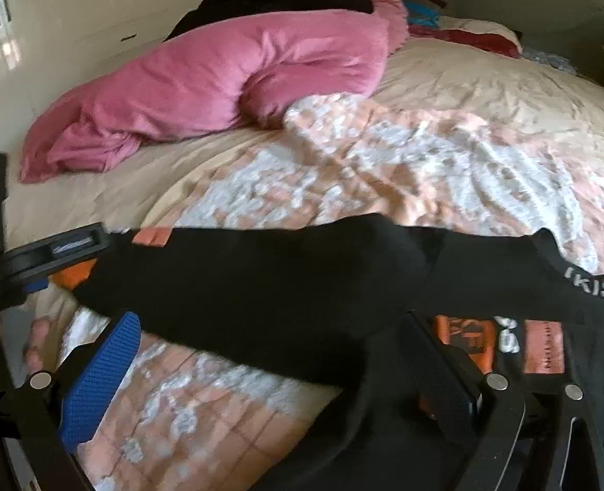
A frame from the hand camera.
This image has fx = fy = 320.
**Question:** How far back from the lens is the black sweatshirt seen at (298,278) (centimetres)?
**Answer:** 26.3 centimetres

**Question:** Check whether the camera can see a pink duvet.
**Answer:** yes

